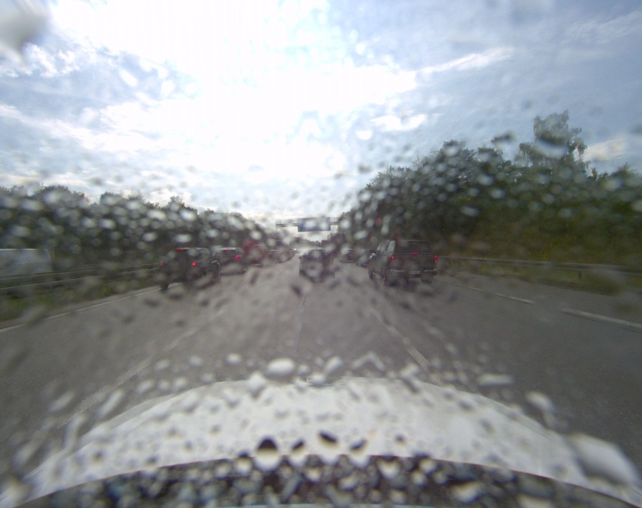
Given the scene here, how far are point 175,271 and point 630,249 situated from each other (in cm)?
2244

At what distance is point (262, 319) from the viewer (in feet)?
24.3

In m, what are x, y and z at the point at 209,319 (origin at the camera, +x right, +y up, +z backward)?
(-2.44, -1.40, -7.45)

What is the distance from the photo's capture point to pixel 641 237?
1849 cm

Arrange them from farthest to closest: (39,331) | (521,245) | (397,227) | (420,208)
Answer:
(397,227), (420,208), (521,245), (39,331)

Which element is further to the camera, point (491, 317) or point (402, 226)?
point (402, 226)

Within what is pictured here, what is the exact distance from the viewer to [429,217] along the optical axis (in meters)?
40.2

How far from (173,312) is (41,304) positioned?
3.85m

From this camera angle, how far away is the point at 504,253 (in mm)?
27939

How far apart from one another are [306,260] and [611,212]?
60.6 feet

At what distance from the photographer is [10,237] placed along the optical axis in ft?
205

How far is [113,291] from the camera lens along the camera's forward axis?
39.7 feet

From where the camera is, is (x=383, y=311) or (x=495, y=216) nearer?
(x=383, y=311)

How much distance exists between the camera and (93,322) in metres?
7.20

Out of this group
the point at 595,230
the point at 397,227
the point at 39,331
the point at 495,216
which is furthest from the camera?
the point at 397,227

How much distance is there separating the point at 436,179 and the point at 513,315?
33.2 metres

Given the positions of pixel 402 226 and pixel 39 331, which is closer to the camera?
pixel 39 331

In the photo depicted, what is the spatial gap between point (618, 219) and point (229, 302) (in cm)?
2308

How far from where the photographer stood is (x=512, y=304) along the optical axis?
8.90m

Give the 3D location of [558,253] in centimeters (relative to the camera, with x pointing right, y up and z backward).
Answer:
(1523, 6, -2253)

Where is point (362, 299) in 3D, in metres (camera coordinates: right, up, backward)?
(1.20, -1.31, -10.19)

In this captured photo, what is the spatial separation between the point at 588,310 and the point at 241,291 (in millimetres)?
10054

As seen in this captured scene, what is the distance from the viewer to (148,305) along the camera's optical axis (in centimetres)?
962
